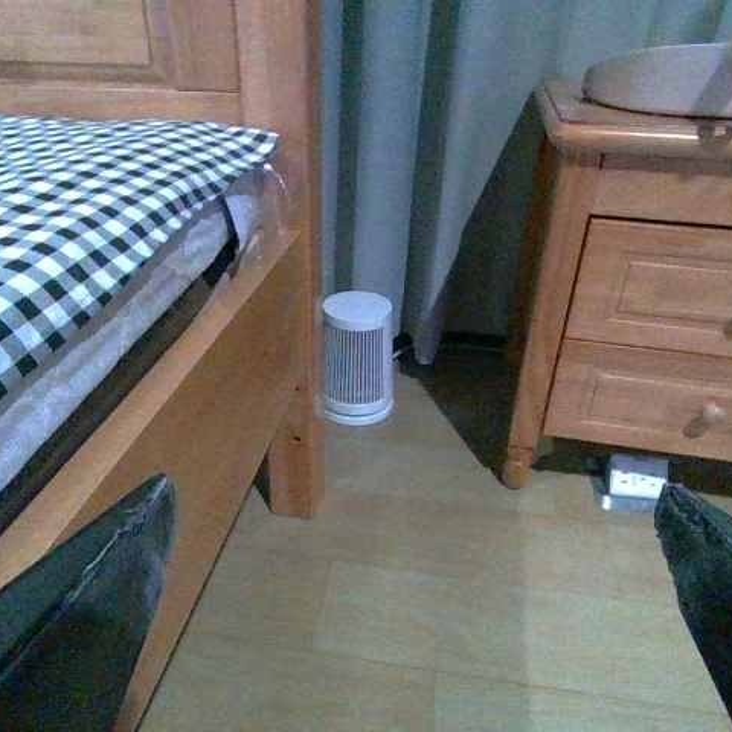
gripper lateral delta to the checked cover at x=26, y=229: 0.170 meters to the left
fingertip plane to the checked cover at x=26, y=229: 0.212 meters
